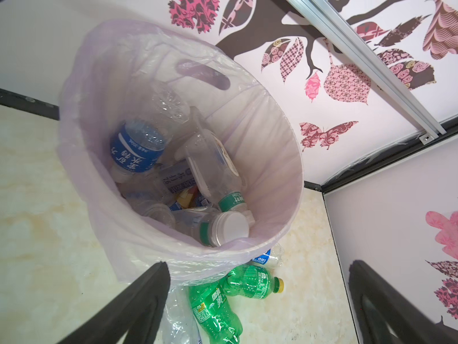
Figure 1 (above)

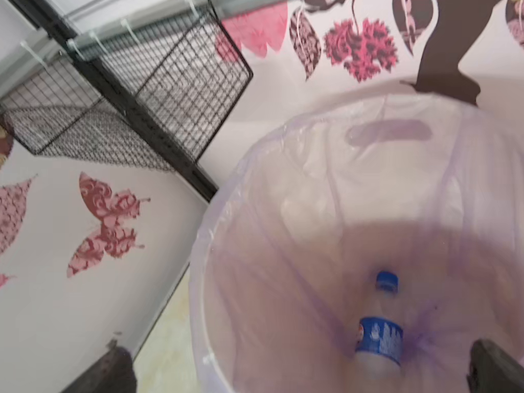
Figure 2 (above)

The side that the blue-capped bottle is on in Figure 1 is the left.
